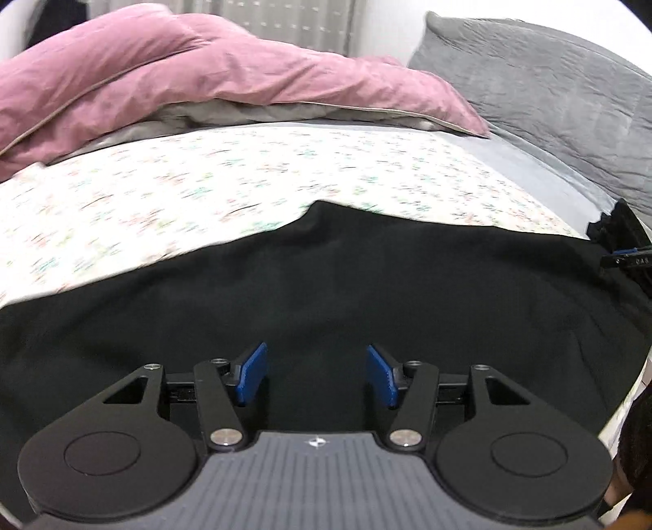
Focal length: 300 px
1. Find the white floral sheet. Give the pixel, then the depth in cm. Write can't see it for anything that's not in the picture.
(204, 179), 37.1 centimetres
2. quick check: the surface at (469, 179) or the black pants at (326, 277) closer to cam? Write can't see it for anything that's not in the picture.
the black pants at (326, 277)
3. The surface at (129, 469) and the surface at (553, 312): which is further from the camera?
the surface at (553, 312)
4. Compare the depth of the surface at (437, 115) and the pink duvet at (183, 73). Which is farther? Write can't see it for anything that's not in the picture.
the surface at (437, 115)
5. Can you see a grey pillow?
yes
